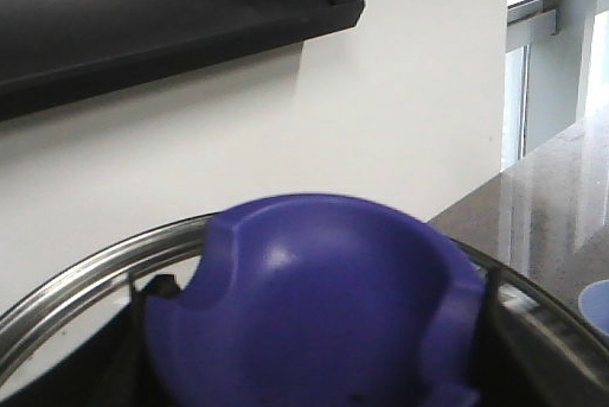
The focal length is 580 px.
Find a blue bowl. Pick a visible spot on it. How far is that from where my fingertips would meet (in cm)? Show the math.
Where the fingertips would meet: at (317, 319), depth ~ 11.6 cm
Blue bowl: at (314, 339), depth ~ 10.7 cm
Ahead = object depth - fingertip depth = 10.7 - 11.6 = -0.9 cm
Right of the fingertips ~ 0.0 cm
Down from the fingertips ~ 0.1 cm
Distance = sqrt(ahead**2 + right**2 + down**2) = sqrt((-0.9)**2 + 0.0**2 + 0.1**2) = 0.9 cm
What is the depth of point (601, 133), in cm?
102.4
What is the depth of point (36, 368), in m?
0.08
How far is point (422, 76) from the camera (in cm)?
70.5
